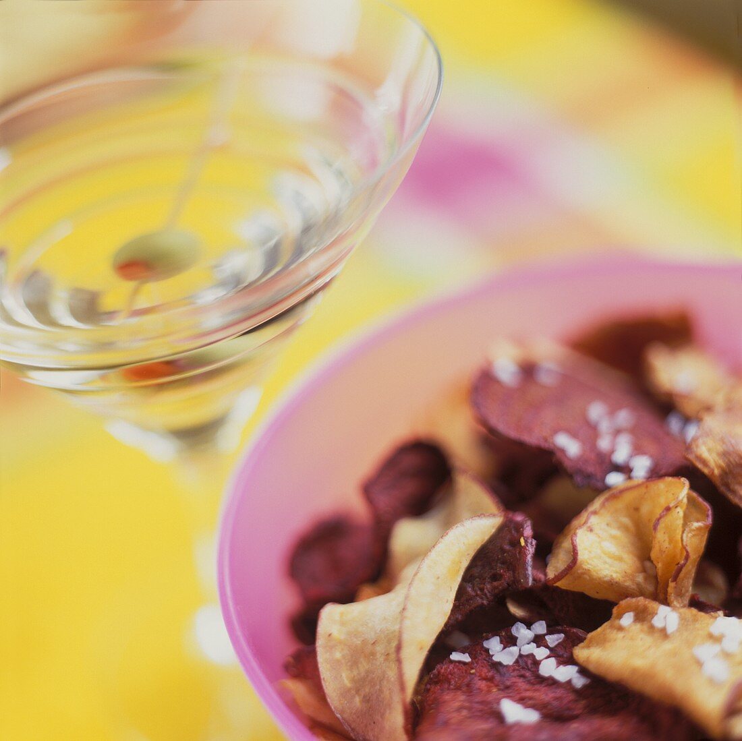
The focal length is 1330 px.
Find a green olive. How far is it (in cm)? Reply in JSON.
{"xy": [156, 255], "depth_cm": 35.4}
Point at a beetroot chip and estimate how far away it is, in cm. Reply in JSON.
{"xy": [576, 415], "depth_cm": 30.9}
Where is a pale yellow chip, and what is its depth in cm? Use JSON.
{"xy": [635, 543], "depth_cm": 27.3}
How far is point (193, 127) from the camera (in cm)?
38.1
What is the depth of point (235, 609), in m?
0.287
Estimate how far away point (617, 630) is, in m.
0.257
